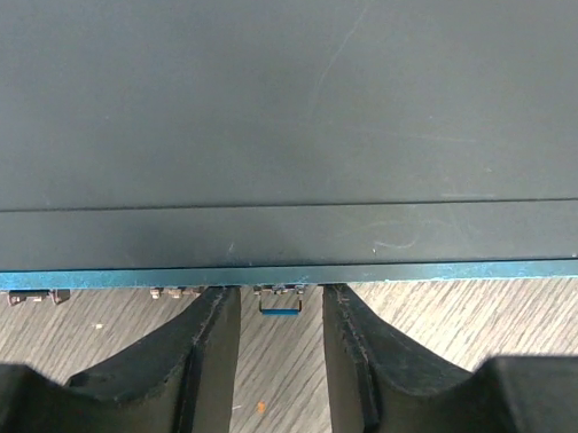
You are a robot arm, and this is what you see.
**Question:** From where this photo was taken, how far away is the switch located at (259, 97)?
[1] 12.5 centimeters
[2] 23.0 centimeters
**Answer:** [1]

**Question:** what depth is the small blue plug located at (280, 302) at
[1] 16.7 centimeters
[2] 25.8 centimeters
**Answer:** [1]

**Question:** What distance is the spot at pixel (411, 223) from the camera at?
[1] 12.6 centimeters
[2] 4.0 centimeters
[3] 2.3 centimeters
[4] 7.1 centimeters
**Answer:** [1]

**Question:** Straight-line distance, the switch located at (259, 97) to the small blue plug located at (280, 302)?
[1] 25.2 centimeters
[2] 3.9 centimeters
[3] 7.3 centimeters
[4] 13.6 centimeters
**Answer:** [3]

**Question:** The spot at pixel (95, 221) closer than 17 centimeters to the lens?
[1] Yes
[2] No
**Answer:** [1]

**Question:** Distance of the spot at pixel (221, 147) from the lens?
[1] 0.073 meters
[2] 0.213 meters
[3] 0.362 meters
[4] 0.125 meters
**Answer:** [4]

